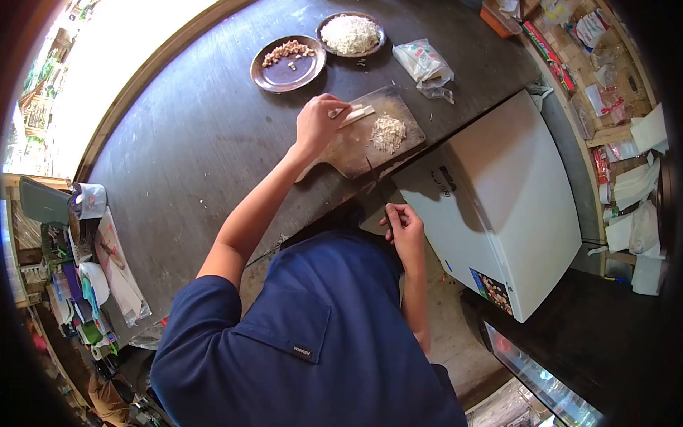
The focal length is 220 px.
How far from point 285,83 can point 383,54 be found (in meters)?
0.272

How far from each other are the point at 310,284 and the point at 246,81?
0.522 metres

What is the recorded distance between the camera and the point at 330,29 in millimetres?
436

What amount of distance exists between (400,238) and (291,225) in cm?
23.9

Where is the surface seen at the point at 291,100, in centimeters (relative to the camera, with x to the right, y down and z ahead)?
(-12.0, -27.3, 47.2)

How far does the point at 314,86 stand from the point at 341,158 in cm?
20.2

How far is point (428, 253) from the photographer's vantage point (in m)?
1.371

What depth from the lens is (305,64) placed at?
18.02 inches

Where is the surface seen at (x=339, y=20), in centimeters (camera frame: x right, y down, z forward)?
(-0.3, -52.9, 43.1)

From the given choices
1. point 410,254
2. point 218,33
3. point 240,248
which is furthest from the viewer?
point 218,33

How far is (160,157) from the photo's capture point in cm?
48.8

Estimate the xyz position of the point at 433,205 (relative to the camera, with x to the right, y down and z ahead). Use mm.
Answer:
(434, -33, 971)

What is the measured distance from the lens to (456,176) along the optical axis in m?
0.638

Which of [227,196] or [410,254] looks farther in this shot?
[227,196]

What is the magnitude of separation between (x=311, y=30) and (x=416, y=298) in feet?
2.403

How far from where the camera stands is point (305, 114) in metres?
0.384

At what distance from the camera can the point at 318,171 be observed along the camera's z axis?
1.584ft

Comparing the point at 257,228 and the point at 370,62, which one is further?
the point at 370,62

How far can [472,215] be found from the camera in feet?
2.132

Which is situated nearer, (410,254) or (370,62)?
(410,254)

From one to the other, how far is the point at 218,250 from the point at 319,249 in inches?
7.42

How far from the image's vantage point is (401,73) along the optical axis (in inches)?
18.63

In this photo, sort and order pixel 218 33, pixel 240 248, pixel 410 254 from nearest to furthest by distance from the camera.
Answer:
pixel 240 248 < pixel 410 254 < pixel 218 33
